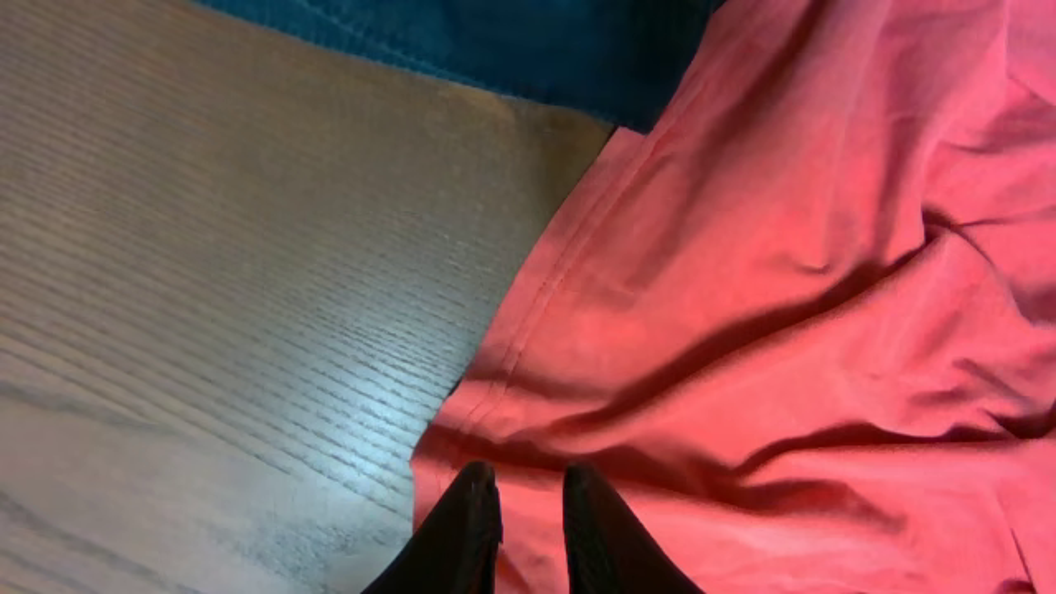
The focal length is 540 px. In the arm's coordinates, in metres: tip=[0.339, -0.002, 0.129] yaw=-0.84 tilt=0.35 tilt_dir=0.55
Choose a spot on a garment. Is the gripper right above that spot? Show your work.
Garment: pixel (771, 337)
Where the gripper would land: (509, 339)
Gap right in the image ~ 0.117 m
Gap up in the image ~ 0.001 m
Image right, in the arm's axes = (cos(yaw), sin(yaw)) = (cos(-0.84), sin(-0.84)) = (0.667, -0.745)
Image up, in the arm's axes = (-sin(yaw), cos(yaw)) = (0.745, 0.667)
Move = gap right * image right + gap up * image up = 0.117 * (0.667, -0.745) + 0.001 * (0.745, 0.667) = (0.079, -0.086) m
Goal = tip + move = (0.339, -0.002) + (0.079, -0.086) = (0.418, -0.088) m
Distance to move = sqrt(0.079**2 + (-0.086)**2) = 0.117 m
Lined up (within 0.02 m)? 0.117 >= 0.02, so no
